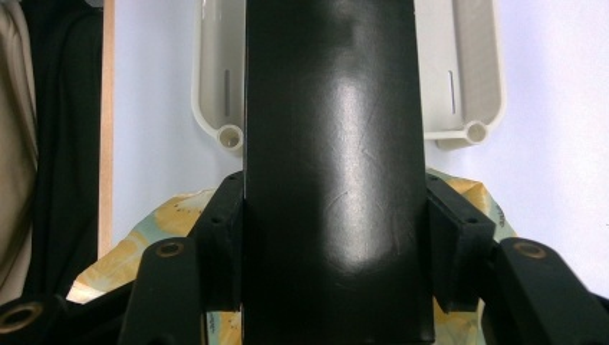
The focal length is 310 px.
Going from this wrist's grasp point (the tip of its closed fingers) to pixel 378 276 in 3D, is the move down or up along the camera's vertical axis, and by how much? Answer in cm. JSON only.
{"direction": "down", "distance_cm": 2.1}

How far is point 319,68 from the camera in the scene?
0.287 feet

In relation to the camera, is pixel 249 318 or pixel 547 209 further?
pixel 547 209

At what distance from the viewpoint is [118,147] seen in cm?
22.1

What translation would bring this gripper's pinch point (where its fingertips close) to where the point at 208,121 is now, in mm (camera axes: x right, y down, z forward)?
(-69, -39, 87)

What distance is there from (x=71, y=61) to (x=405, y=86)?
13.04 inches

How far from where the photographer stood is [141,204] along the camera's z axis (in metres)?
0.219

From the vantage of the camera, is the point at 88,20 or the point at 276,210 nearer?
the point at 276,210

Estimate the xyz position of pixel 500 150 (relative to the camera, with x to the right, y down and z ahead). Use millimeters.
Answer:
(156, -17, 247)

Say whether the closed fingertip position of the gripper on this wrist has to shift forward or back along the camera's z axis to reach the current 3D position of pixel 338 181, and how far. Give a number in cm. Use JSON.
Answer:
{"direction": "back", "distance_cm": 2.9}

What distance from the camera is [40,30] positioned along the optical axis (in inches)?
11.43

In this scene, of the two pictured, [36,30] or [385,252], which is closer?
[385,252]

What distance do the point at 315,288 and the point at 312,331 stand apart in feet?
0.036

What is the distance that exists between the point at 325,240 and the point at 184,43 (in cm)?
20.8

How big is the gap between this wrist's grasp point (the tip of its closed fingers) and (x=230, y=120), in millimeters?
138

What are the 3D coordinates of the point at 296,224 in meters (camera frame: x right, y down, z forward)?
(-0.002, 0.014, 0.083)

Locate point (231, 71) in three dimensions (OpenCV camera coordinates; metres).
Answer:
(-0.053, -0.074, 0.230)

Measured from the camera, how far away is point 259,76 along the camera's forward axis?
0.285 feet

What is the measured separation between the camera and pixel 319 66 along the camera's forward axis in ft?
0.287

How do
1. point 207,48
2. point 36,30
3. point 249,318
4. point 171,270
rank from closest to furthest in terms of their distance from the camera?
point 171,270
point 249,318
point 207,48
point 36,30

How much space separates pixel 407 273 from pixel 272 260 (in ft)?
0.118

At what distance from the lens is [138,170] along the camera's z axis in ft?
0.723

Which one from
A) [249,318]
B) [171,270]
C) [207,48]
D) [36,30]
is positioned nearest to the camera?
[171,270]

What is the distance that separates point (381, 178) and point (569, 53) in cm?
28.5

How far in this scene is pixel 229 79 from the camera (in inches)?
9.02

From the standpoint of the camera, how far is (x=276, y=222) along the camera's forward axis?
0.271ft

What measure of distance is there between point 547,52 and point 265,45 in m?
0.281
